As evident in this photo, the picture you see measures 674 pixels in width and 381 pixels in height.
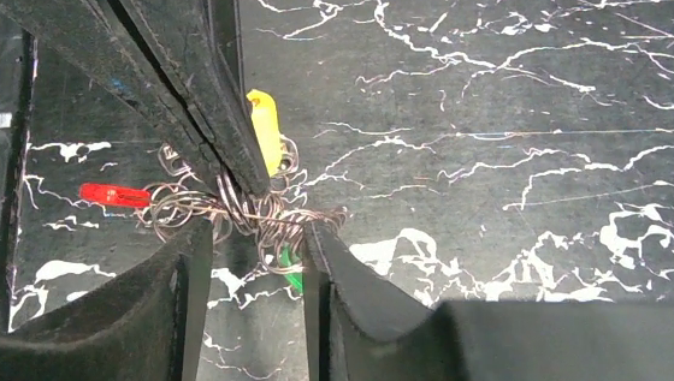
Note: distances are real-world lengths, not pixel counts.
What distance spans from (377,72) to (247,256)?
5.12 inches

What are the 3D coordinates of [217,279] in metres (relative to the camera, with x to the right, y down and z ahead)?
(-0.061, 0.045, 0.260)

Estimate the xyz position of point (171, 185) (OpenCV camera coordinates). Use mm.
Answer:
(-87, -3, 265)

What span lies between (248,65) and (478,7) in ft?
0.486

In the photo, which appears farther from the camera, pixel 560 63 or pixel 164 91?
pixel 560 63

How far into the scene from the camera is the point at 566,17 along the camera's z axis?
33.7 centimetres

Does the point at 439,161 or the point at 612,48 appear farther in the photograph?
the point at 612,48

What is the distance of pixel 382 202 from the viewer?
0.284 meters

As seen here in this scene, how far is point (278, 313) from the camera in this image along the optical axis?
0.260 m

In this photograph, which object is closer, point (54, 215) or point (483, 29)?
point (54, 215)

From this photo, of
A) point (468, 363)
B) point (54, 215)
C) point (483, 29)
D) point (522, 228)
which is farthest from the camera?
point (483, 29)

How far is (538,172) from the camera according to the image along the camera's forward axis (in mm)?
304

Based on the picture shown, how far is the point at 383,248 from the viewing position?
0.911 ft

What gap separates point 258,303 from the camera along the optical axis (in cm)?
26.0

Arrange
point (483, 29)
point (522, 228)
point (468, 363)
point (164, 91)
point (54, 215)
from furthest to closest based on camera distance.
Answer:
point (483, 29), point (522, 228), point (54, 215), point (164, 91), point (468, 363)

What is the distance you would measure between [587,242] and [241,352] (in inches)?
7.59

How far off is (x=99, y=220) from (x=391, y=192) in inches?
6.08

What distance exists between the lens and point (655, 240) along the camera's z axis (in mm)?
303

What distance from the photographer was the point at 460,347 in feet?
0.120

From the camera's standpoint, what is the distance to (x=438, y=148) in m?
0.298

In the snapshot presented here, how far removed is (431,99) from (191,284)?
222 millimetres

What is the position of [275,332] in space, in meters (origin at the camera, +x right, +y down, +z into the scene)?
(-0.031, 0.069, 0.257)

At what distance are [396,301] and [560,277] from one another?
229 millimetres
